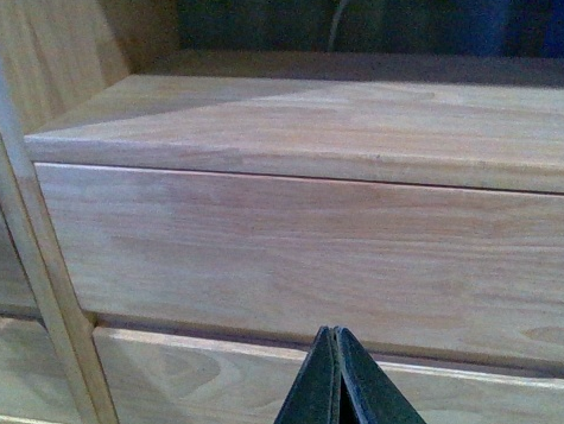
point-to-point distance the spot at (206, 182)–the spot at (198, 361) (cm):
18
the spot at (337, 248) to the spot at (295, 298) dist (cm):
6
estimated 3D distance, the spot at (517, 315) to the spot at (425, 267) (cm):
8
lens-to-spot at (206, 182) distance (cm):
31
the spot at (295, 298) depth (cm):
35
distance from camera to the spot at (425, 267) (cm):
31
